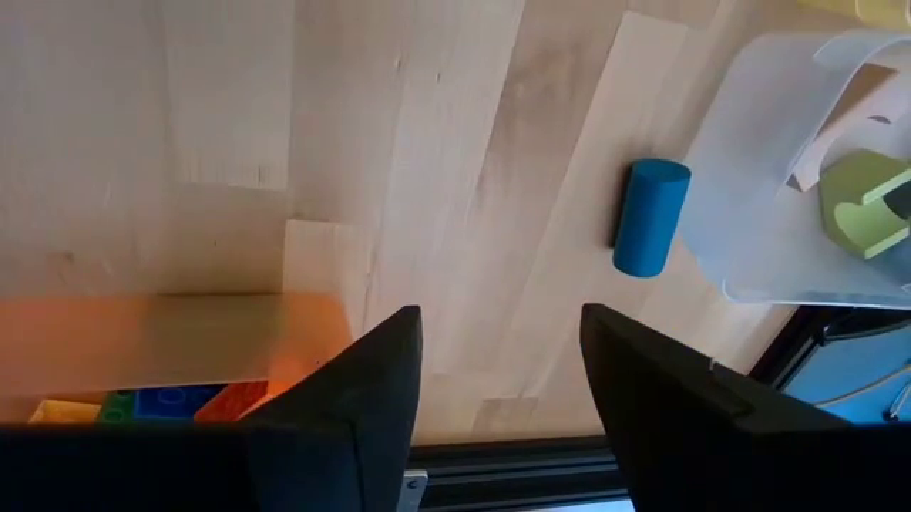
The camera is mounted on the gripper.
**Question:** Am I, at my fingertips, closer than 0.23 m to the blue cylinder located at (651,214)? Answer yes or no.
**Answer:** Yes.

